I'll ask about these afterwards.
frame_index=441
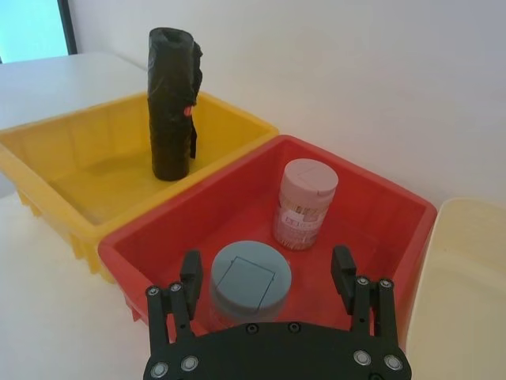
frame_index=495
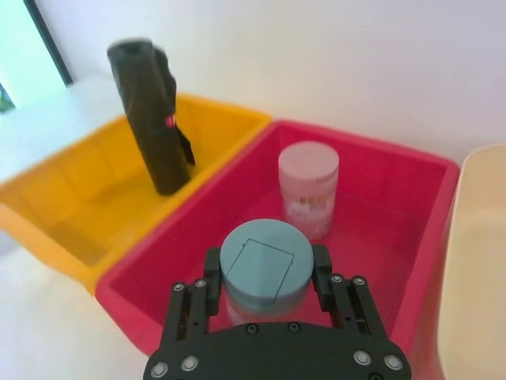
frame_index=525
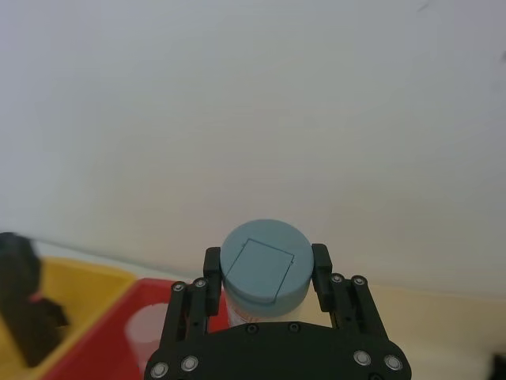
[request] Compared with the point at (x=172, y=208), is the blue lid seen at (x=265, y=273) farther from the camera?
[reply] no
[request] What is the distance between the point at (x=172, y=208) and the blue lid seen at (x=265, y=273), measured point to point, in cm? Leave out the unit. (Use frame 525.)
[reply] 30.5
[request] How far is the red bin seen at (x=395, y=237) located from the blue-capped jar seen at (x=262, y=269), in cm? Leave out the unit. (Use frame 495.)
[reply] 18.6
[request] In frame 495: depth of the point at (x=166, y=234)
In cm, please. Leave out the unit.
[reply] 23.4
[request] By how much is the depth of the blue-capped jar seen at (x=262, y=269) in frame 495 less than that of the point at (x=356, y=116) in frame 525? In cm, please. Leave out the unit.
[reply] 15.2
